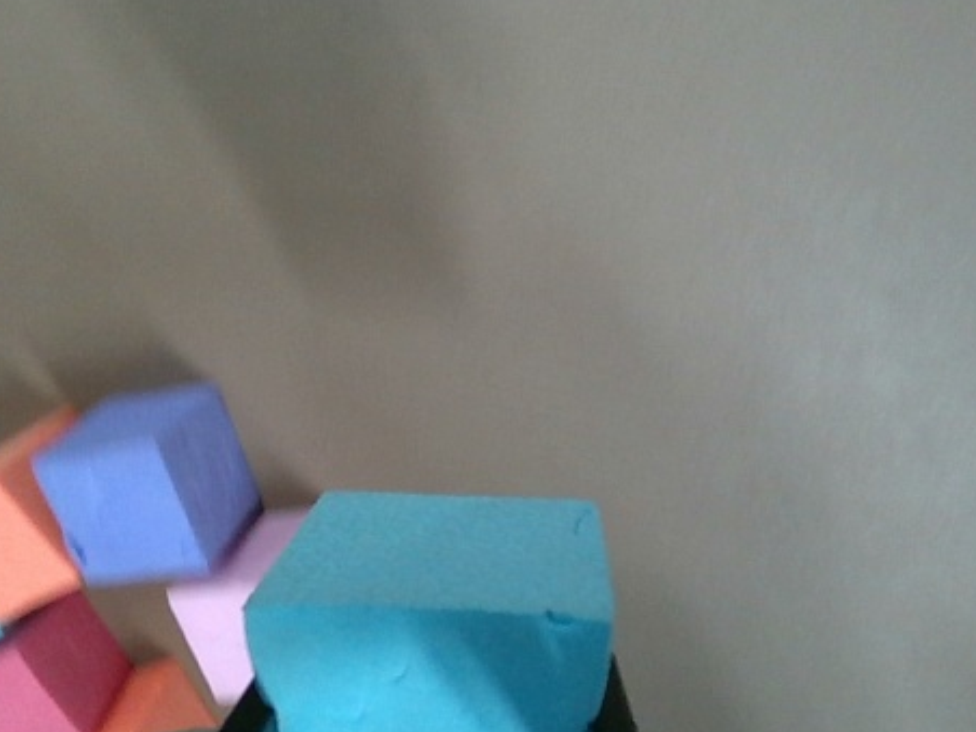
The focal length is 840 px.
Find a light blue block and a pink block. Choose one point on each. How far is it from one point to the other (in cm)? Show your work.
Light blue block: at (432, 631), depth ≈ 12.4 cm
Pink block: at (24, 700), depth ≈ 38.9 cm
Gap across the image ≈ 23.6 cm
Depth gap = 38.9 - 12.4 = 26.5 cm
Distance = sqrt(gap across the image^2 + depth gap^2) = sqrt(23.6^2 + 26.5^2) = 35.5 cm
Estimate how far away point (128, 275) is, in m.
0.36
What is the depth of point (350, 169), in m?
0.33
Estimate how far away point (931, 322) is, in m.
0.32
